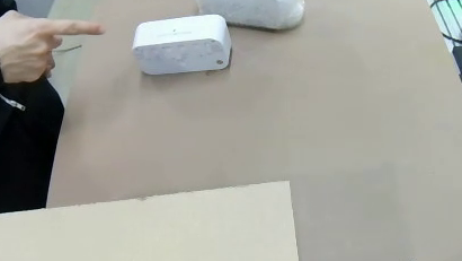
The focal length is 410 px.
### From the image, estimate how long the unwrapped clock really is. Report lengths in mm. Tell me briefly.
Approximately 139 millimeters.

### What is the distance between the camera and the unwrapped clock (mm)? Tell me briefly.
531 millimeters.

